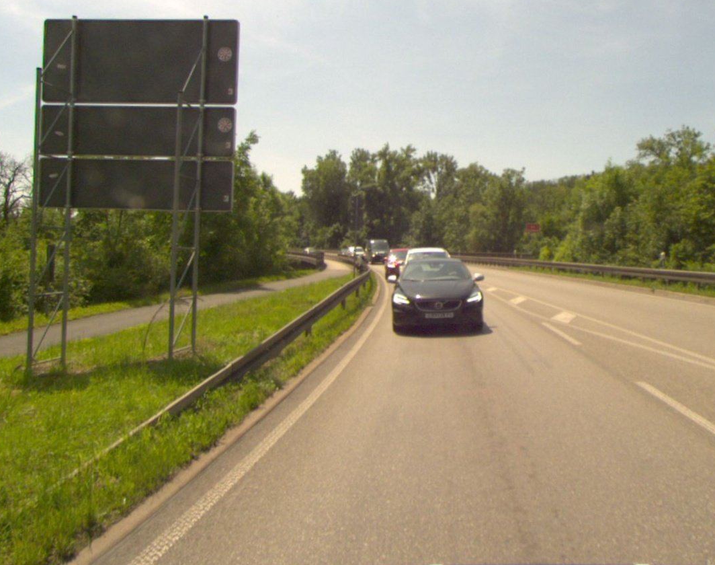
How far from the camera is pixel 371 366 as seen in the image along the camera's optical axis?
9077mm

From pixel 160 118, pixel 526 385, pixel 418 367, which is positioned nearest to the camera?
pixel 526 385

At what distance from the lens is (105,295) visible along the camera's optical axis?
801 inches

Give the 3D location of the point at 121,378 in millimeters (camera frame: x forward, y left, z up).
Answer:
(8228, 2874, -1189)

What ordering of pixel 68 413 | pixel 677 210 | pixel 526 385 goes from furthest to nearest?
pixel 677 210 → pixel 526 385 → pixel 68 413

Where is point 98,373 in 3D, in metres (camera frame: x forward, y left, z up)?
(9.09, 3.48, -1.24)

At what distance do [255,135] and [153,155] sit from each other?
1847cm

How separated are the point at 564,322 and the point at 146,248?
16616 millimetres

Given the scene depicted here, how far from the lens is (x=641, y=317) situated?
13563 mm

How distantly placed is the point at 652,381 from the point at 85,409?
6.58 m

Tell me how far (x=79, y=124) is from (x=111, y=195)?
1.17 m

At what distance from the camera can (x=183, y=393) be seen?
7.37 meters

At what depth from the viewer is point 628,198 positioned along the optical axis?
30747 mm

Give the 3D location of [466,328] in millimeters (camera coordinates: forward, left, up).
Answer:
(11138, -2107, -838)

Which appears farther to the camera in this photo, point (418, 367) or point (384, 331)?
point (384, 331)

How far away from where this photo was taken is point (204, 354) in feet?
32.7

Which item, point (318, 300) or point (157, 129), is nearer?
point (157, 129)

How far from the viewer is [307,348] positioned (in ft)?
32.9

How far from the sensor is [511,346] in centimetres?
1046

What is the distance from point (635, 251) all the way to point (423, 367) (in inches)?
856

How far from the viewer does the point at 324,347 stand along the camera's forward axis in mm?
10368

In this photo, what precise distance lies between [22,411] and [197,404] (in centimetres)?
231

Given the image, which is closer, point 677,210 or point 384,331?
point 384,331
